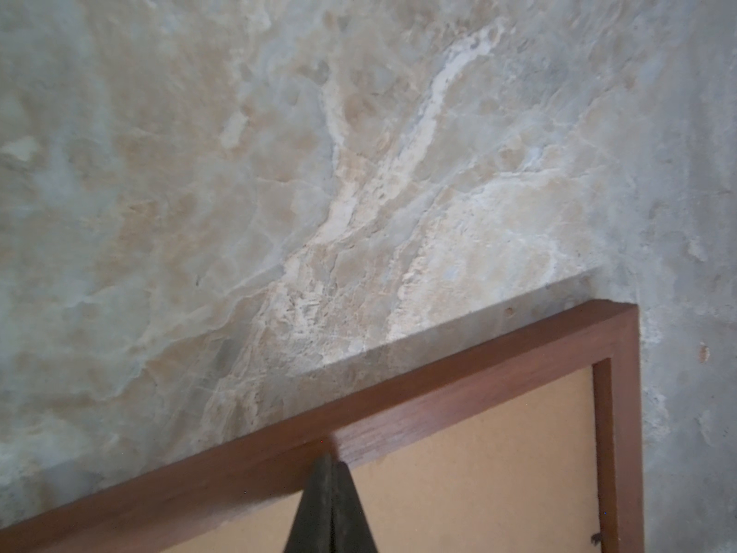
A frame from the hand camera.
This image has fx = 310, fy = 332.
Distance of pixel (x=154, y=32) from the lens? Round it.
0.07 m or so.
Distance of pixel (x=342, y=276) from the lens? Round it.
0.10 m or so.
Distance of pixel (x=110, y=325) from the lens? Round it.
0.08 m or so.
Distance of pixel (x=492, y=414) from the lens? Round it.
0.12 m or so.
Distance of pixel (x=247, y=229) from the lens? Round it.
0.09 m or so.
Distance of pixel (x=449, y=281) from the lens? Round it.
0.12 m or so.
